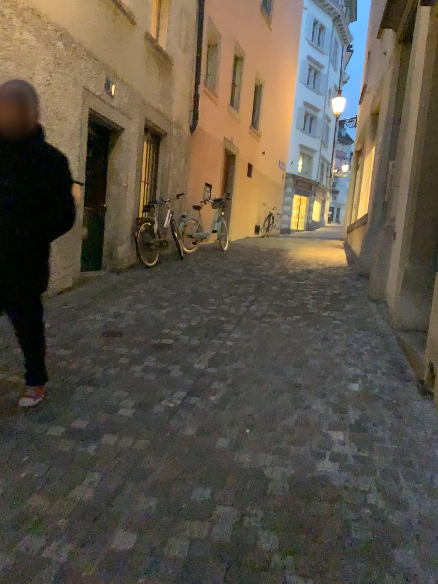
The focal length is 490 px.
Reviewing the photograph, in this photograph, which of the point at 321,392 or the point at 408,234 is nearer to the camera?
the point at 321,392

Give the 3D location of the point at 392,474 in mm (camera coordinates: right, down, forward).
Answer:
(763, 827, 2127)

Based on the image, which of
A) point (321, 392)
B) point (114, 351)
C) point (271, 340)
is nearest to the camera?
point (321, 392)

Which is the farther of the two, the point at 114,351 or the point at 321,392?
the point at 114,351

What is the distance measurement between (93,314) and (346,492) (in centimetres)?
305

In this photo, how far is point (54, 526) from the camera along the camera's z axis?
1760mm

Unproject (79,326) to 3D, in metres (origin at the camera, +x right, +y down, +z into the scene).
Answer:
(-1.17, 0.34, 4.11)

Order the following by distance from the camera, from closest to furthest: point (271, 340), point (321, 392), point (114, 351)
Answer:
point (321, 392) → point (114, 351) → point (271, 340)

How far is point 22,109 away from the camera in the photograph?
2328 millimetres

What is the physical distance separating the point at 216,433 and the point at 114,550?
2.95ft

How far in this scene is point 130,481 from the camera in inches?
80.6

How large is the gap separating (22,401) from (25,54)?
3154 mm

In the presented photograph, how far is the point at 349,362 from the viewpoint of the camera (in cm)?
353

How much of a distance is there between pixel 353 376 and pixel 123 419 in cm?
157

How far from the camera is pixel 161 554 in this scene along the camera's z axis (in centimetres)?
164

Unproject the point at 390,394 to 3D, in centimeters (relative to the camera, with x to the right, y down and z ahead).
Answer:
(105, 67, 297)

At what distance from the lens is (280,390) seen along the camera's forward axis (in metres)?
3.01

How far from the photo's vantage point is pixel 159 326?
4.25m

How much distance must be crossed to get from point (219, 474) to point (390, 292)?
3.04 meters

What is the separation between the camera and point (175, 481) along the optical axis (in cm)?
206

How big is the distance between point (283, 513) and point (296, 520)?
6 cm

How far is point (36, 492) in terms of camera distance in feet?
6.36
